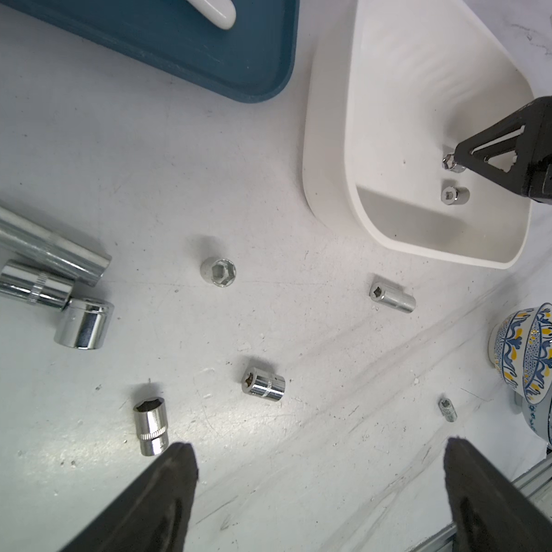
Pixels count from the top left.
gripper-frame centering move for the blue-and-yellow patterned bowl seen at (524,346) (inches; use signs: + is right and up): [+10.0, -5.7]
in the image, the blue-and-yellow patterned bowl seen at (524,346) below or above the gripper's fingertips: above
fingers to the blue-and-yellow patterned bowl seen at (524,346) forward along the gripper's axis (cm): 22.7
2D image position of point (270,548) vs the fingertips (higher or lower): lower
